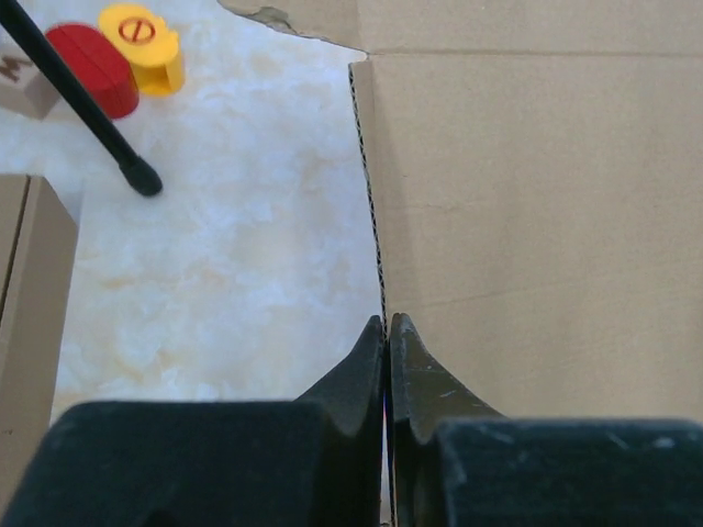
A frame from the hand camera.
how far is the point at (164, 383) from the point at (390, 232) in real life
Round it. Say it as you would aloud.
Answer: Nineteen centimetres
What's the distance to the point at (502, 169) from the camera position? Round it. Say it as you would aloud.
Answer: Eighteen centimetres
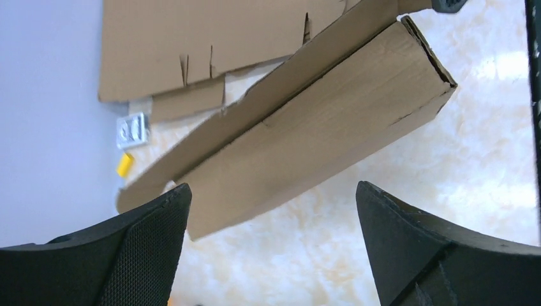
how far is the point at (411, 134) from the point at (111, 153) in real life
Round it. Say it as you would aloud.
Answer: Sixty-two centimetres
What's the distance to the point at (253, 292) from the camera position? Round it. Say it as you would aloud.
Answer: Forty-four centimetres
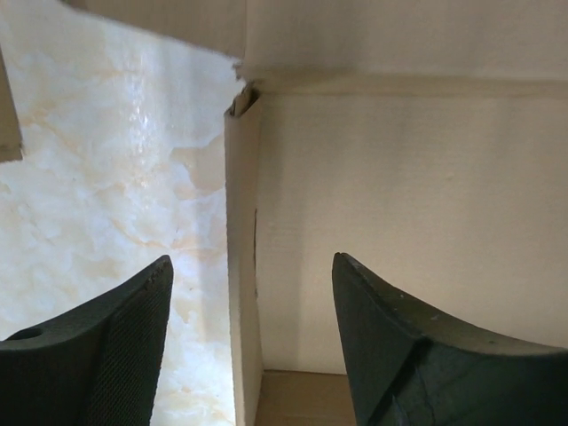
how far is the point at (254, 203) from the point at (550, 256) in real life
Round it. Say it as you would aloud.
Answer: Sixteen centimetres
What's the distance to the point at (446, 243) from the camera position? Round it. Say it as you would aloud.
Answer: Twenty-two centimetres
